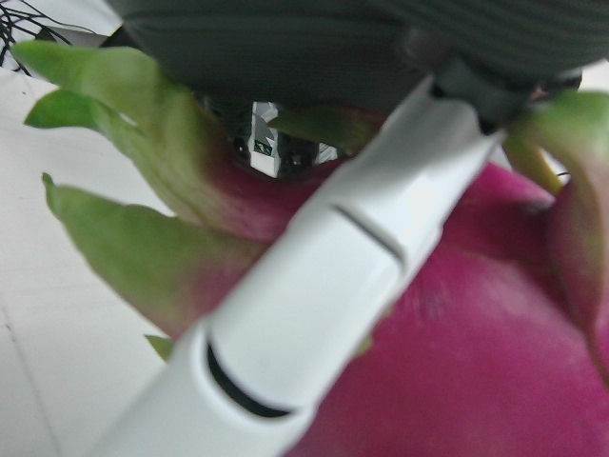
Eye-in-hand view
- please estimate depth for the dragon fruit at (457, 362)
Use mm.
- 83 millimeters
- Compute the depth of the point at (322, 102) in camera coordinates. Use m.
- 0.100 meters
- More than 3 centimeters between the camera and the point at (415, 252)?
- yes
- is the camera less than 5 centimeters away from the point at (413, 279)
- no
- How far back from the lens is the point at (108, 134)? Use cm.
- 10.3 centimeters
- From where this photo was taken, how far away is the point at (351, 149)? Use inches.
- 4.0 inches
